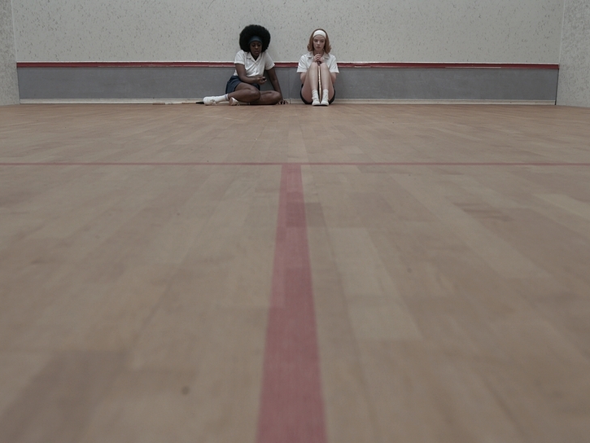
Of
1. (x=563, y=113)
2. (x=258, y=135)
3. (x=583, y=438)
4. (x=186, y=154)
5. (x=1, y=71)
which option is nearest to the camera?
(x=583, y=438)

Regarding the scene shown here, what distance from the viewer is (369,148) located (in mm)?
1919

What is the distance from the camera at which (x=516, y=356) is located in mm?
470

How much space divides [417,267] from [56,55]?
5.34 meters

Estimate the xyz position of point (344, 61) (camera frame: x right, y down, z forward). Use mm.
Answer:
(439, -1413, 5312)

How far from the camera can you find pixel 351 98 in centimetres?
541

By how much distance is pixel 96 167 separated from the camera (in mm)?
1496

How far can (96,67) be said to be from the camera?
5301 millimetres

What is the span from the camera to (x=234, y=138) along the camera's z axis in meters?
2.26

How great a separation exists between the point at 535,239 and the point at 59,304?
61 centimetres

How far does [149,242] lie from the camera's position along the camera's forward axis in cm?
80

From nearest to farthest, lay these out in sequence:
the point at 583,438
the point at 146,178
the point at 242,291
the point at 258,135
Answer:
1. the point at 583,438
2. the point at 242,291
3. the point at 146,178
4. the point at 258,135

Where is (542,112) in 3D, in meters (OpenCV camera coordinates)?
(1.73, -0.76, 4.20)

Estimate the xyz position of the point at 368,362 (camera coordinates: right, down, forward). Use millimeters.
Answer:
(56, 108, 460)

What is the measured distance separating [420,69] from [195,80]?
200 cm

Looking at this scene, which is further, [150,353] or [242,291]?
[242,291]

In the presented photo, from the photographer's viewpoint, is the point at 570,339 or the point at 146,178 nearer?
the point at 570,339

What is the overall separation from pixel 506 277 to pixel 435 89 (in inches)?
198

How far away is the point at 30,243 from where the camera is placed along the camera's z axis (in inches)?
31.5

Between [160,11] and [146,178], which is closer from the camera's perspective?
[146,178]

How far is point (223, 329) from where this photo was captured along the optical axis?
52 cm

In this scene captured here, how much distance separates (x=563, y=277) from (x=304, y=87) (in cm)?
457

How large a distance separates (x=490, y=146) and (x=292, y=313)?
1.64 m
